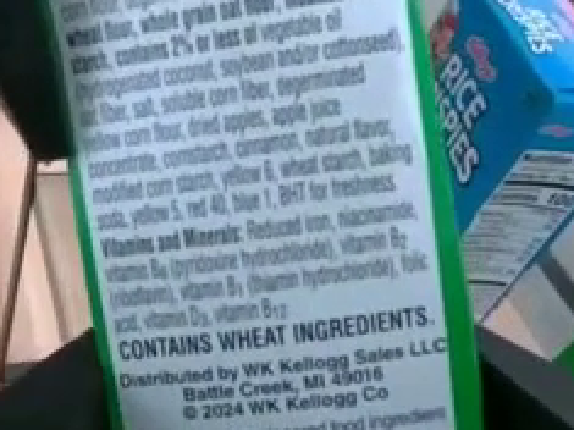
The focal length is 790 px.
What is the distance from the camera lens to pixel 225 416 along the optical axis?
8.6cm

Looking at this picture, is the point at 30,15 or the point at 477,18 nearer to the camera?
the point at 30,15

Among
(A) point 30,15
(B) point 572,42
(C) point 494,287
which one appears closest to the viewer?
(A) point 30,15

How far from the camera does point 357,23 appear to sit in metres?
0.083

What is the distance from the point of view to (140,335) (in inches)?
3.34

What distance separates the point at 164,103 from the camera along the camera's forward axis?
0.083 meters

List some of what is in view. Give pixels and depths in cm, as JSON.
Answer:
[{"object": "printed side panel", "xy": [250, 269], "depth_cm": 8.4}]

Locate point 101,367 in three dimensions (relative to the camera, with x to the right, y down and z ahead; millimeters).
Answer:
(-21, 17, 89)

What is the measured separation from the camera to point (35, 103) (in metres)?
0.082

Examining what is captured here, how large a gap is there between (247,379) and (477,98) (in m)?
0.209

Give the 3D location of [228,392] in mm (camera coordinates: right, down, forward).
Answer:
(-7, 19, 85)

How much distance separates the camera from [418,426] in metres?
0.087

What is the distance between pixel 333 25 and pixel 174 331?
3.6 cm

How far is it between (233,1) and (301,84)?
0.037 feet

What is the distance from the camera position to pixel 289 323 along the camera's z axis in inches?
3.34

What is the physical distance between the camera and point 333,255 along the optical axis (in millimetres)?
84

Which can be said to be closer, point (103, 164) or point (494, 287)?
point (103, 164)
